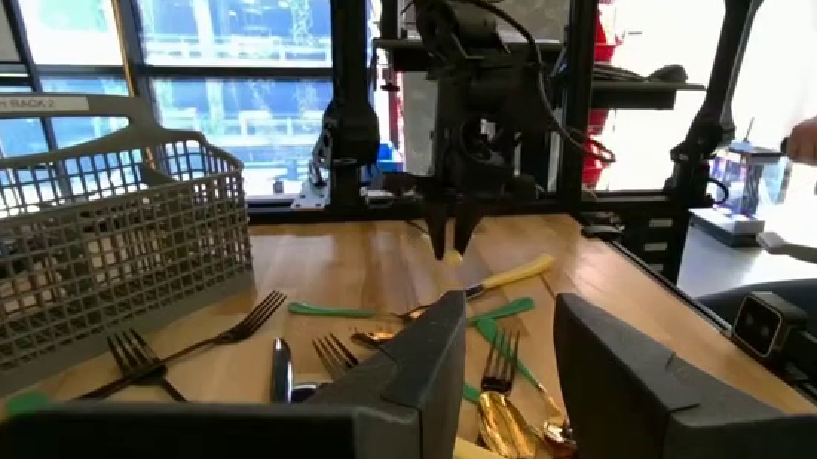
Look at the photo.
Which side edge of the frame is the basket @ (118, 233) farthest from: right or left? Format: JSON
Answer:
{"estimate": "right"}
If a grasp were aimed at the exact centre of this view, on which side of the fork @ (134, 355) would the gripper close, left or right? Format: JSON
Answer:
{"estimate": "right"}
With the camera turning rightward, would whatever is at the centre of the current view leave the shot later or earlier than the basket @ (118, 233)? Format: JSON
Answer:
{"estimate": "later"}
